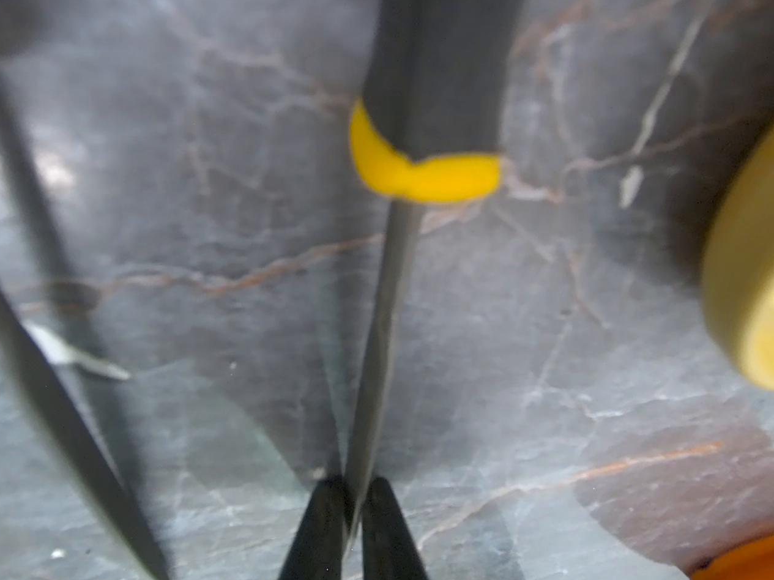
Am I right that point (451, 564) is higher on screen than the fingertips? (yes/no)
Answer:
no
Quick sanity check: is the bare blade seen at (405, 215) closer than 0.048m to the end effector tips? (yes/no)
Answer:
no
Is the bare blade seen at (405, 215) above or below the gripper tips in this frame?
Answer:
above
